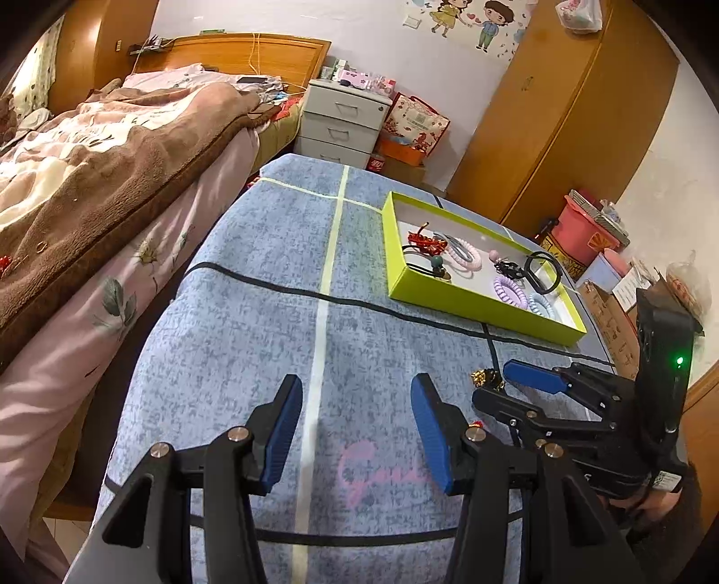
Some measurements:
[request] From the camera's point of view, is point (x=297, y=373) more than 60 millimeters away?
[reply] Yes
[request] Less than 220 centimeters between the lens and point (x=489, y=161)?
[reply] Yes
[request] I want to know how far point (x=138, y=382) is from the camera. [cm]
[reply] 12.0
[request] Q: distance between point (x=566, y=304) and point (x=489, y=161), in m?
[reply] 1.270
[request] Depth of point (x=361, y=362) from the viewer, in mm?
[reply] 183
